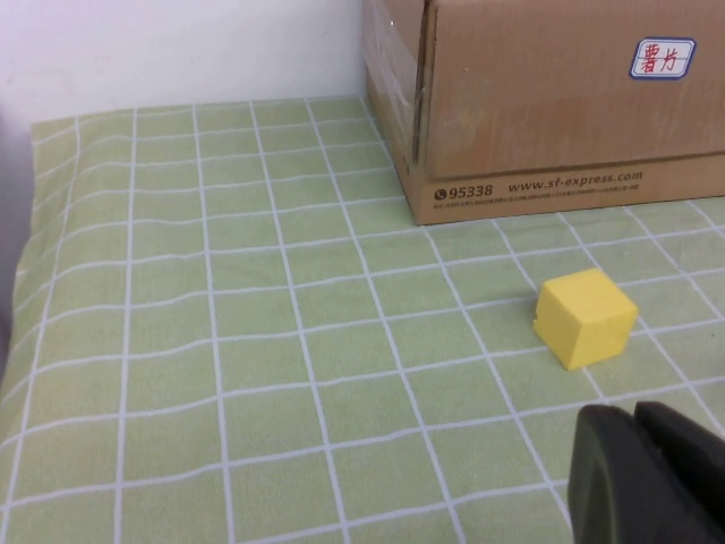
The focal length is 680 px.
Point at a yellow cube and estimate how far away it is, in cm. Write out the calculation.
Position in the image: (585, 320)
Edge pixels: (537, 333), (631, 301)
Span in the image = √((631 − 537)² + (333 − 301)²) = 99 px
Real span ≈ 5.3 cm
Distance from the camera = focal length × real span ÷ span in the image = 680 × 5.3 ÷ 99 = 36.4 cm
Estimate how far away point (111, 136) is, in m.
0.550
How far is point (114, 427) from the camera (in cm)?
33.6
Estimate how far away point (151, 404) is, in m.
0.348
